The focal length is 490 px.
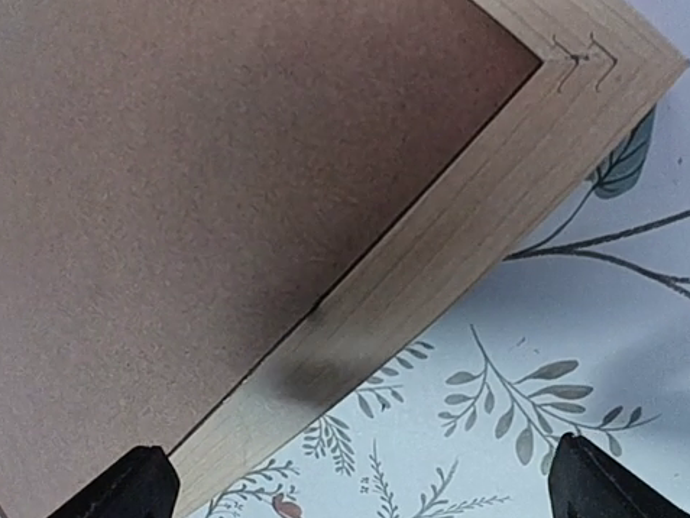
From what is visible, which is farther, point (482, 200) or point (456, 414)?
point (456, 414)

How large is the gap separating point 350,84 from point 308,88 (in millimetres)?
10

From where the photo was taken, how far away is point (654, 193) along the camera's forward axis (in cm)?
8.9

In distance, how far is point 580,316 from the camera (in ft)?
0.333

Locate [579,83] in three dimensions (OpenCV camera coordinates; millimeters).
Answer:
(39, -28, 71)

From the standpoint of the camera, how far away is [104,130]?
0.135 m

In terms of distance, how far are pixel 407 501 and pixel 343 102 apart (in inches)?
4.35

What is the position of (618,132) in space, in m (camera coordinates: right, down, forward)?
(0.044, -0.020, 0.070)

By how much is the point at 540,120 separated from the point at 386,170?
3.5 centimetres

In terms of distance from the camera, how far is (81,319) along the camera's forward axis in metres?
0.158

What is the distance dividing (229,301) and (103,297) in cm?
5.6

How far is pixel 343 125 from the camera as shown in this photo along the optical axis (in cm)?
10.2

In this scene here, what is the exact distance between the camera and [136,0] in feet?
0.395

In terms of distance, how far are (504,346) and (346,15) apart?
83mm

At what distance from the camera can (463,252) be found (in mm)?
87

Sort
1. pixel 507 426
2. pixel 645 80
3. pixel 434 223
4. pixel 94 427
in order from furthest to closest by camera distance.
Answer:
1. pixel 94 427
2. pixel 507 426
3. pixel 434 223
4. pixel 645 80

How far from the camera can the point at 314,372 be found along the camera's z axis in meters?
0.108

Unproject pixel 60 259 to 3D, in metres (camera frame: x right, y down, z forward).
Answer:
(-0.103, 0.002, 0.158)

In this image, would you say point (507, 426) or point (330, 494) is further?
point (330, 494)

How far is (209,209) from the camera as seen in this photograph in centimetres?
12.2

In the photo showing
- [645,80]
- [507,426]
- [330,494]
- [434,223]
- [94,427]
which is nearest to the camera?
[645,80]

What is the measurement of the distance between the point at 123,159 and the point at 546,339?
0.124 meters
